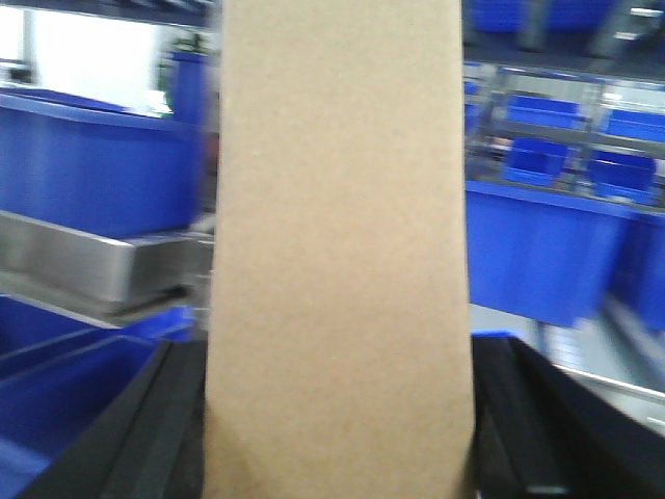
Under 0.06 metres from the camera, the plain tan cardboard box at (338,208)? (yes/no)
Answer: No.
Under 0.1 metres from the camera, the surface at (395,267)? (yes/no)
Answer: Yes.
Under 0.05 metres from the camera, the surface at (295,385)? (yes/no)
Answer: No.
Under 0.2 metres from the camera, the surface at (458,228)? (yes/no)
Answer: Yes.
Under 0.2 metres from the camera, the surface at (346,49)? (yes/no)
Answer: Yes.
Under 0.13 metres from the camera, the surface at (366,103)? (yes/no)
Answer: Yes.
